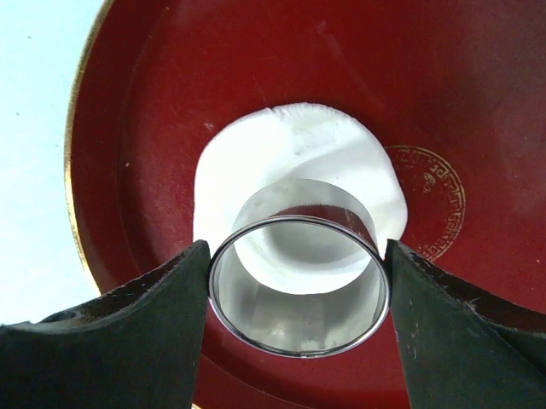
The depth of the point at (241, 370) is 22.6 cm.
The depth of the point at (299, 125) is 16.9 cm.
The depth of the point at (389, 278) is 13.6 cm.
